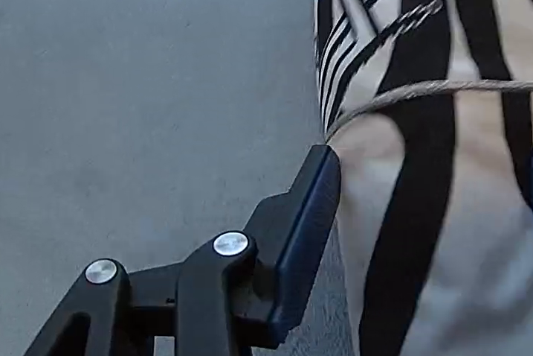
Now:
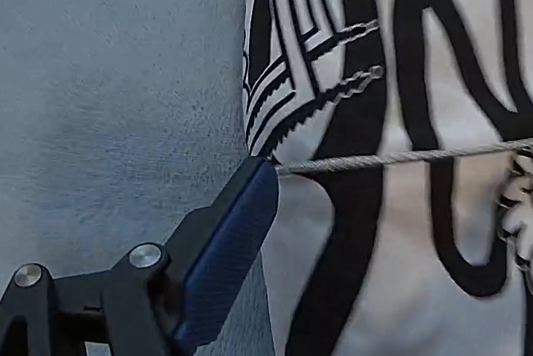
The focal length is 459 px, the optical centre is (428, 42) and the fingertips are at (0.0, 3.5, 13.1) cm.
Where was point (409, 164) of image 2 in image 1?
[481, 92]
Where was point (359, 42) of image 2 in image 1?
out of view
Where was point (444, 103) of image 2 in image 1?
[515, 35]
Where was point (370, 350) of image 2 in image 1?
[453, 310]
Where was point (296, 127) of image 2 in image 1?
[358, 69]
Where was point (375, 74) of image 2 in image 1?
[435, 8]
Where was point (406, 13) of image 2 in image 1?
out of view
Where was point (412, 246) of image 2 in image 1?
[493, 183]
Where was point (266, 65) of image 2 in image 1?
[331, 31]
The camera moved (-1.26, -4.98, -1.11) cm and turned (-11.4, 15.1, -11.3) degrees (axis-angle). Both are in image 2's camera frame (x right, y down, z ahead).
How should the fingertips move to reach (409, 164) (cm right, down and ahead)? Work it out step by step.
In image 1: (481, 92)
Lens distortion: small
With the camera's turn undone = (481, 92) rotated by (11.4, -15.1, 11.3) degrees = (358, -2)
Disparity in y = -2 - 164 = -166 px
Pixels from centre = -2 - 42 = -44 px
Depth = (focal length × move down - pixels from centre × move ahead) / disparity = (459 × (-4.98) - (-44) × (-1.11)) / (-166) = (-2285.82 - 48.84) / (-166) = -2334.66 / (-166) = 14.1 cm
Right of the camera = (x - centre x) × depth / focal length = (409 - 428) × 14.1 / 459 = -0.6 cm
Down from the camera = (y - centre y) × depth / focal length = (164 - 42) × 14.1 / 459 = 3.7 cm
Offset = (right, down, depth) - fingertips = (-0.6, 3.7, 14.1) - (0.0, 3.5, 13.1) = (-0.6, 0.2, 1.0) cm
Between the fingers? maybe
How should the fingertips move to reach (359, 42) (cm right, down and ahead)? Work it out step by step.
In image 1: out of view, so can't triangulate
Estimated depth ≈ 14.3 cm
Right of the camera = (x - centre x) × depth / focal length = (359 - 428) × 14.3 / 459 = -2.1 cm
Down from the camera = (y - centre y) × depth / focal length = (42 - 42) × 14.3 / 459 = 0.0 cm
Offset = (right, down, depth) - fingertips = (-2.1, 0.0, 14.3) - (0.0, 3.5, 13.1) = (-2.1, -3.5, 1.2) cm
Between the fingers? no
